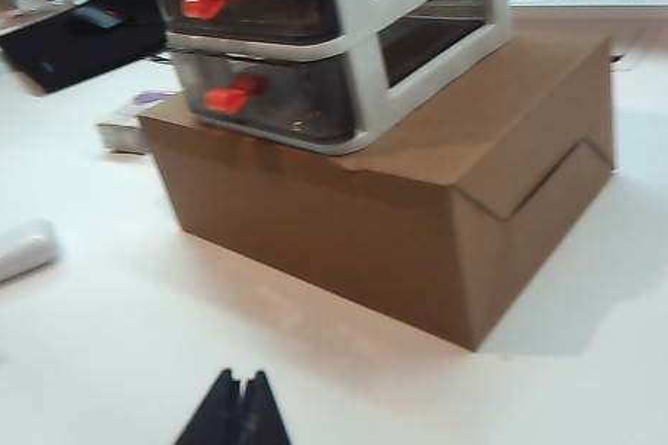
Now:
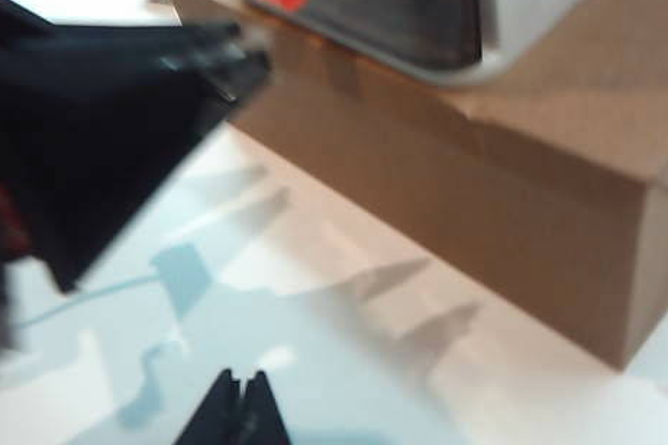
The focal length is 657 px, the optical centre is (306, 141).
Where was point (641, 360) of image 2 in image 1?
[486, 343]
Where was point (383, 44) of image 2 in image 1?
[293, 133]
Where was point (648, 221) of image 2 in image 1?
[457, 217]
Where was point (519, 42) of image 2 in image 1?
[378, 126]
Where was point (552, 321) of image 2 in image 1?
[425, 325]
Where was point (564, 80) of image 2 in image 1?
[406, 144]
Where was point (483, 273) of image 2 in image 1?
[376, 300]
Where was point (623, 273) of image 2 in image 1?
[453, 261]
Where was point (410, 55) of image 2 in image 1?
[311, 137]
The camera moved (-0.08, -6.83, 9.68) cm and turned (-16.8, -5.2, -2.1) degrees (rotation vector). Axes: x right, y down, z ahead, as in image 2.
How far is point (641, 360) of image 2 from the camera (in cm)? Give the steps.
Same point in image 1: (486, 343)
Lens distortion: small
Corrected for the turn = (486, 343) rotated by (16.8, 5.2, 2.1) degrees = (538, 154)
Shift in y = 154 − 360 = -206 px
Pixels from centre = 154 − 141 = 13 px
Depth = (focal length × move down − pixels from centre × move ahead) / shift = (657 × (-6.83) − 13 × 9.68) / (-206) = (-4487.31 − 125.84) / (-206) = -4613.15 / (-206) = 22.4 cm
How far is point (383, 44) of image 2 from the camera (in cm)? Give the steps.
Same point in image 1: (293, 133)
Lens distortion: small
Corrected for the turn = (293, 133) rotated by (16.8, 5.2, 2.1) degrees = (358, -66)
Shift in y = -66 − 44 = -110 px
Pixels from centre = -66 − 141 = -207 px
Depth = (focal length × move down − pixels from centre × move ahead) / shift = (657 × (-6.83) − (-207) × 9.68) / (-110) = (-4487.31 − (-2003.76)) / (-110) = -2483.55 / (-110) = 22.6 cm
